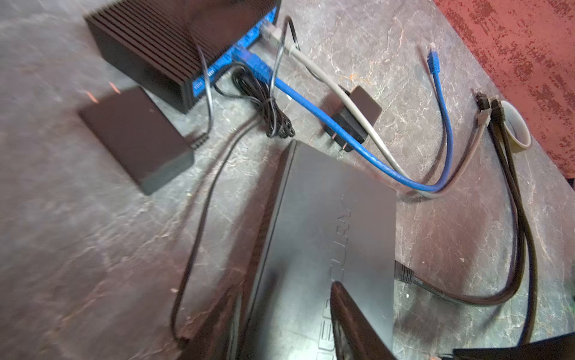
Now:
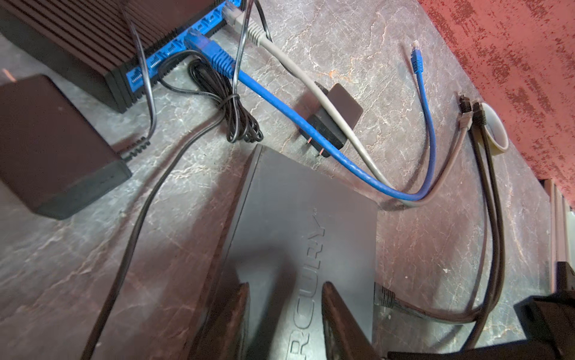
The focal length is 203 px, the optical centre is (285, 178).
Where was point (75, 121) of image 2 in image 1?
[161, 120]
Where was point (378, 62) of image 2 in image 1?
[396, 64]
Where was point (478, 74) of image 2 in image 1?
[499, 72]
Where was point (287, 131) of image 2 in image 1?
[313, 128]
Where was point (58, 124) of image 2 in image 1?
[151, 122]
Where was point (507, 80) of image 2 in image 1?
[530, 77]
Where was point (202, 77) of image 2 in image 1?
[244, 84]
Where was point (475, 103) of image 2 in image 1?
[493, 101]
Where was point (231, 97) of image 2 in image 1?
[269, 100]
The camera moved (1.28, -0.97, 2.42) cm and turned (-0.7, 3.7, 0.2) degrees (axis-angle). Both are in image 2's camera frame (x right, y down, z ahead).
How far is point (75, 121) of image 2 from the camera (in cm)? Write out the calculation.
Same point in image 1: (161, 120)
Lens distortion: small
Without the rotation = (161, 120) rotated by (0.7, -3.7, -0.2) degrees = (142, 115)
Disparity in x = 142 - 75 = 67 px
Pixels from centre = 142 - 285 = -143 px
Depth = (focal length * move right - pixels from centre * move ahead) / disparity = (203 * 1.28 - (-143) * 2.42) / 67 = (259.84 - (-346.06)) / 67 = 605.9 / 67 = 9.0 cm
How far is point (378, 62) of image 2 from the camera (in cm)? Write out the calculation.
Same point in image 1: (396, 64)
Lens distortion: small, but non-square pixels can throw off triangulation
Depth by eye: about 27.0 cm
